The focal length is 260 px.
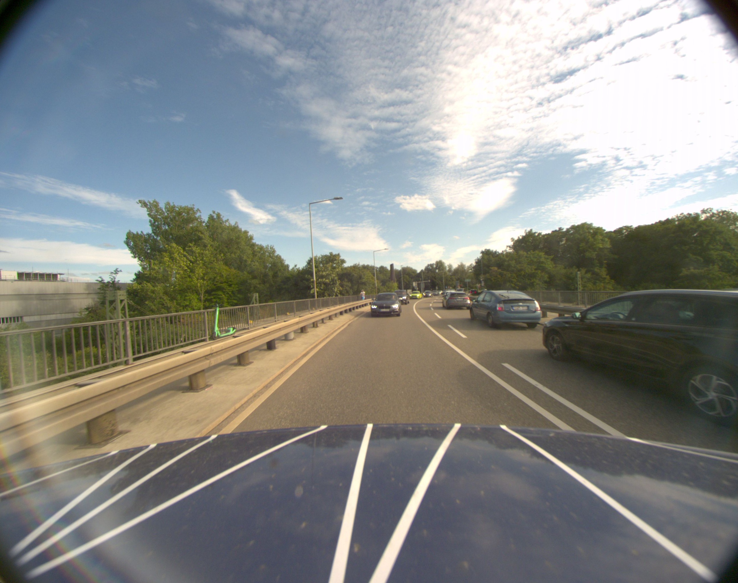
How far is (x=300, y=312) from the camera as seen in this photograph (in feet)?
53.3

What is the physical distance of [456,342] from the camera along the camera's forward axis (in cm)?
820

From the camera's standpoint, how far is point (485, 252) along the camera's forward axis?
7585 cm

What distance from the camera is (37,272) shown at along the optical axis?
7035 centimetres

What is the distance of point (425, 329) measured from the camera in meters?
10.9

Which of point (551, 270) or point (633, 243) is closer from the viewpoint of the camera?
point (551, 270)

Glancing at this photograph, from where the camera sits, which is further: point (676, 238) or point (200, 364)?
point (676, 238)

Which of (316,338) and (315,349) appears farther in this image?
(316,338)

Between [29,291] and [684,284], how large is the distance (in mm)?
137904

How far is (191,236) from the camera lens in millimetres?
59357

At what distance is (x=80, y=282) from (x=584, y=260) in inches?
5533

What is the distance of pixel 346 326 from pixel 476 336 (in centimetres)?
565

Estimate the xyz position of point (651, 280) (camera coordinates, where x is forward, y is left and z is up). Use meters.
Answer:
(54.94, -59.50, 2.99)

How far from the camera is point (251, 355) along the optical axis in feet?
16.4

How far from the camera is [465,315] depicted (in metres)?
16.4

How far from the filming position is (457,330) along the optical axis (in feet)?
34.2

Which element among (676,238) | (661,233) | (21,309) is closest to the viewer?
(676,238)

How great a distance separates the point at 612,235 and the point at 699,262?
15.5 meters

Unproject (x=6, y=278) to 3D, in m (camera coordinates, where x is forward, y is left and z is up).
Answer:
(65.61, 92.13, 3.92)

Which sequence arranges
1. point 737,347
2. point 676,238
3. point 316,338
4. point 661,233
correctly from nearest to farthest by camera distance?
point 737,347 < point 316,338 < point 676,238 < point 661,233

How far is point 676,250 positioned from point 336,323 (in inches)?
2873

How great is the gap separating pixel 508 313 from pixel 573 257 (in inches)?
3182

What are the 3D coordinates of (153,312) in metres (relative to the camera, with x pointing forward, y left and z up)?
(36.14, 30.21, -2.57)
